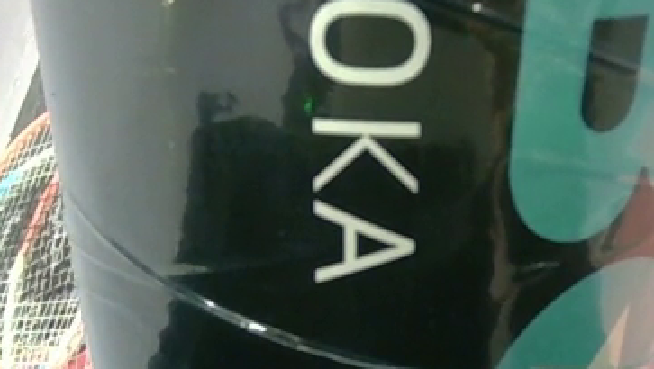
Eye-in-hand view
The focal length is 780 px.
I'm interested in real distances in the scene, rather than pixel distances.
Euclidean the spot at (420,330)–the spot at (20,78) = 0.716 m
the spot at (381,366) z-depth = 0.064 m
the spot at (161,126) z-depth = 0.064 m
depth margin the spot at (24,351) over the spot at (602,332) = 0.393 m
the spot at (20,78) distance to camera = 0.718 m
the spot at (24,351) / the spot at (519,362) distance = 0.447 m
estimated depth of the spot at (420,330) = 0.063 m
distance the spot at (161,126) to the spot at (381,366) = 0.026 m
